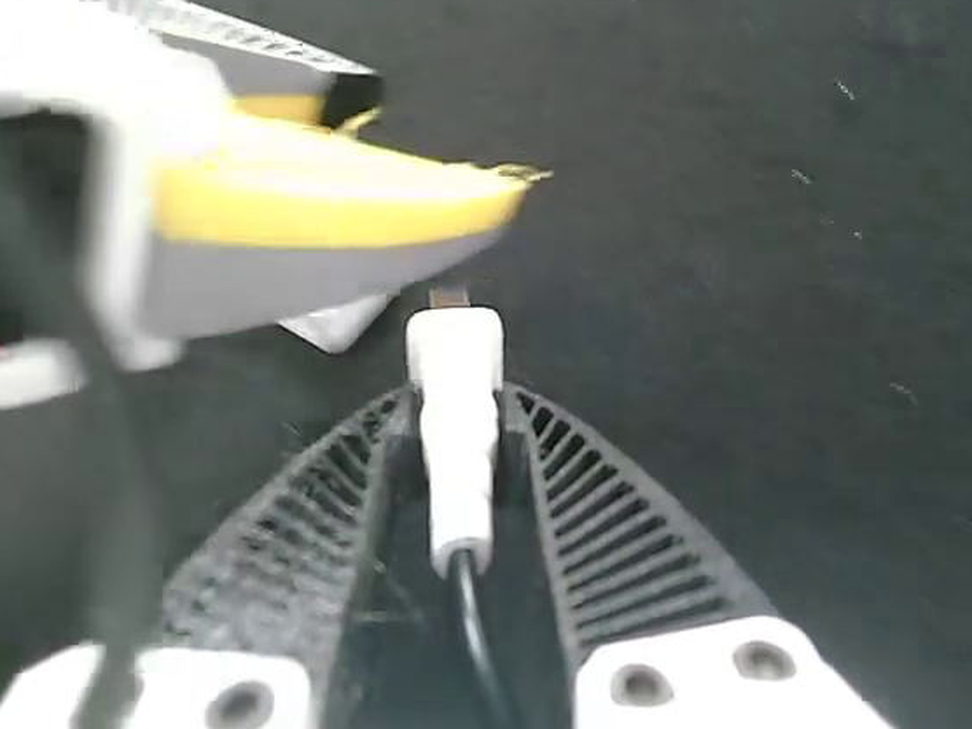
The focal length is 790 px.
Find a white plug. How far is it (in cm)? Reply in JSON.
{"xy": [455, 411], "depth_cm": 11.9}
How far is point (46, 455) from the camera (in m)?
0.194
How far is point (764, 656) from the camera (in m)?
0.079
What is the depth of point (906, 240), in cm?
21.2
